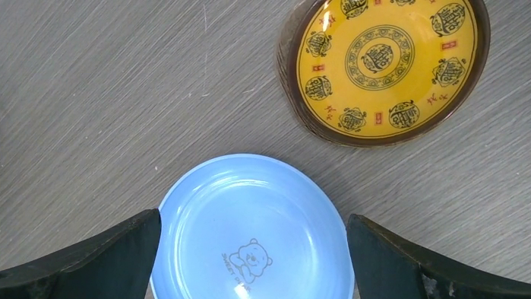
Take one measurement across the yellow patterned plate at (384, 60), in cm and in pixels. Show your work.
Actual size ≈ 15.5 cm
Edge pixels: (282, 73), (480, 73)
Apparent size = 480 - 282 = 198 px
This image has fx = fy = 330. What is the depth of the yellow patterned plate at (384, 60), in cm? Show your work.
Depth = focal length * actual size / apparent size = 330 * 15.5 / 198 = 25.8 cm
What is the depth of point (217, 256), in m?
0.328
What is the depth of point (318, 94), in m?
0.291
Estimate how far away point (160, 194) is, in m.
0.357
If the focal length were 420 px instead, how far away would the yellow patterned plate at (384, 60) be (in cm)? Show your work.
Depth = focal length * actual size / apparent size = 420 * 15.5 / 198 = 32.9 cm
